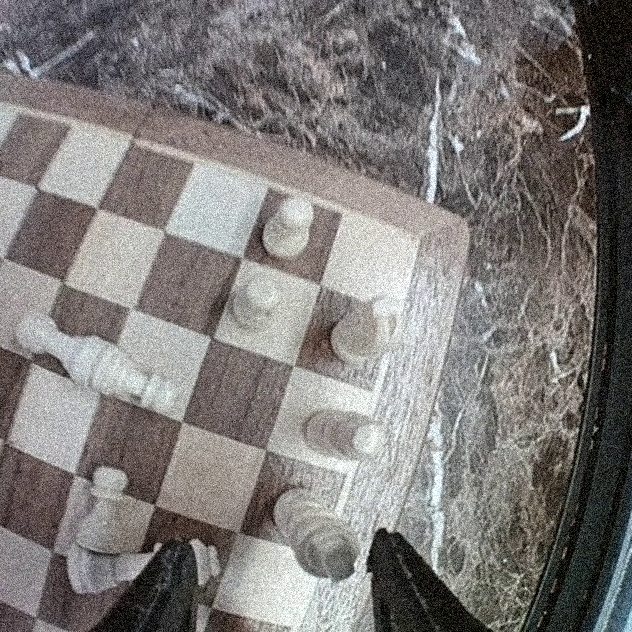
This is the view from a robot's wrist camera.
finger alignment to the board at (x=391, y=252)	4.2cm right, 4.1cm up
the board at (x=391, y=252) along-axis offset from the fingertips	10.2cm
